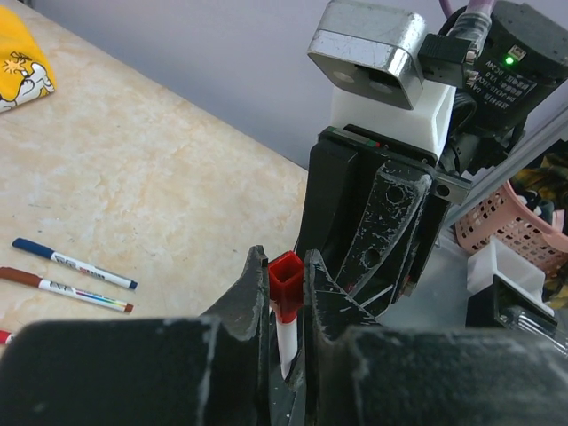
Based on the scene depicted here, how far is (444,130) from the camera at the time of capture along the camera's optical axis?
15.7cm

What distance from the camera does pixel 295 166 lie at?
0.73 meters

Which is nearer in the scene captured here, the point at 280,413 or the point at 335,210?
the point at 335,210

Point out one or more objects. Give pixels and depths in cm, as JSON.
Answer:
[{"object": "blue pen", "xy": [75, 264], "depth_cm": 40.3}, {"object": "red pen", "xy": [286, 282], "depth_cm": 12.4}]

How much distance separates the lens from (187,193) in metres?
0.56

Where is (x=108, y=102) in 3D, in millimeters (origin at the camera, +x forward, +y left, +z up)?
(605, 317, 196)

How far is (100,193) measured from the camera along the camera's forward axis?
1.594 ft

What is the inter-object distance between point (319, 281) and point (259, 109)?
26.59 inches

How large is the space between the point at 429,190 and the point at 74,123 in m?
0.57

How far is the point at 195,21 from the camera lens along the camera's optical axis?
0.66 metres

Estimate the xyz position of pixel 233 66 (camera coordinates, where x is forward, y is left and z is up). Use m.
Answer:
(0.688, 0.109, 0.294)

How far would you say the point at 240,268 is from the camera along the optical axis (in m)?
0.51

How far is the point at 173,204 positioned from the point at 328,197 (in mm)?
409

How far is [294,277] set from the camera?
12.5 centimetres

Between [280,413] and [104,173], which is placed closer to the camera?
[280,413]

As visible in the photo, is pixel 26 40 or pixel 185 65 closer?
pixel 26 40

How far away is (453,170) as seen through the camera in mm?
207

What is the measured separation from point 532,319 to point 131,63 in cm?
94.5
